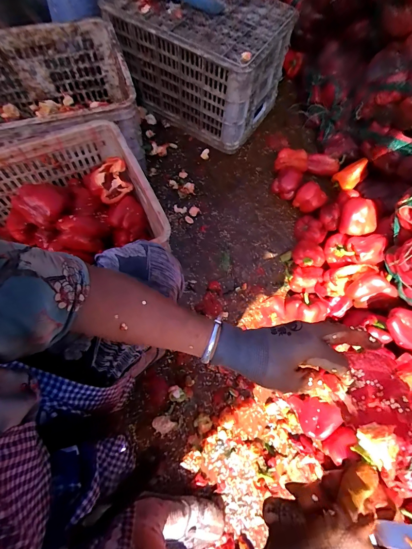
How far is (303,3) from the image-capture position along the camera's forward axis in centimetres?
99.3

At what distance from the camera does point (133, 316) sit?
30.9cm

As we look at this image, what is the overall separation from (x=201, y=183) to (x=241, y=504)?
0.891 metres

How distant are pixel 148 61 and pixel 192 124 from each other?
22.1 cm

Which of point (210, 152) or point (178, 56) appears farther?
point (210, 152)

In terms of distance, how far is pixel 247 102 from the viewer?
0.872m

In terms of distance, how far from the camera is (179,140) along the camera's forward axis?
40.32 inches

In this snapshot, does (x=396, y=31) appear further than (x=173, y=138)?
No

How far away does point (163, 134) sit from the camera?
103.0 centimetres

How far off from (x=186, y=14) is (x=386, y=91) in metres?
0.607

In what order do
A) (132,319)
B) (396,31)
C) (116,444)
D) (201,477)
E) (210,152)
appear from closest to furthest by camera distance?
1. (132,319)
2. (116,444)
3. (201,477)
4. (396,31)
5. (210,152)

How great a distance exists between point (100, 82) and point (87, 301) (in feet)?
3.091

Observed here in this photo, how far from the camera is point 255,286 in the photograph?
2.749 ft

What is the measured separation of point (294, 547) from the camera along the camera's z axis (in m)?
0.222

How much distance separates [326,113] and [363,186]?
0.290 meters

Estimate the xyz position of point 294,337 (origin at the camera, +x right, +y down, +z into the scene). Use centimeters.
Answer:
(9.4, 6.7, 30.2)

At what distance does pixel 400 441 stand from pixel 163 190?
0.864 meters

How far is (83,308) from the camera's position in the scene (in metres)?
0.298

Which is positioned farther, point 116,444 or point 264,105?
point 264,105

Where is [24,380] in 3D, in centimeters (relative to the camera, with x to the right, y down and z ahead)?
(-18.7, 10.9, 29.3)

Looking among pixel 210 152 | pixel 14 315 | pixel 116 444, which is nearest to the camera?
pixel 14 315

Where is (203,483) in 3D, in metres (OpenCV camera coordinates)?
(-0.006, 0.473, 0.646)

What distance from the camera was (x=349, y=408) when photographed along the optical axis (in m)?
0.299
